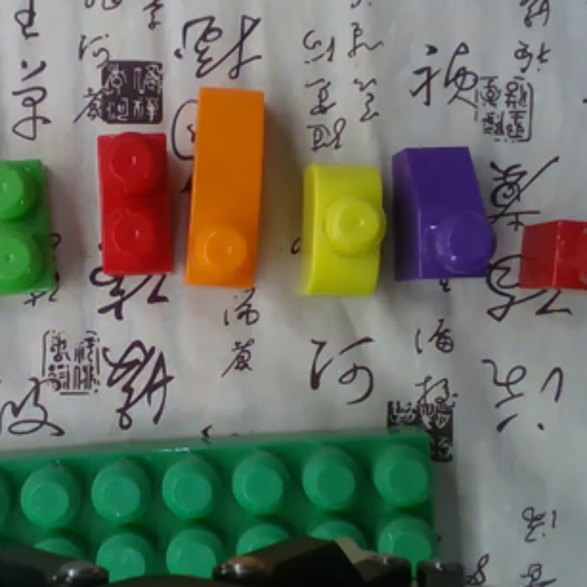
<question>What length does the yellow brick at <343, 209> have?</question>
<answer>5.8 cm</answer>
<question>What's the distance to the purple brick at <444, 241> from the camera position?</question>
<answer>37.3 cm</answer>
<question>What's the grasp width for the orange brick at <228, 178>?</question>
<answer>3.0 cm</answer>
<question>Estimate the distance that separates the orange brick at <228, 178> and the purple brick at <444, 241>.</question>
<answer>9.8 cm</answer>
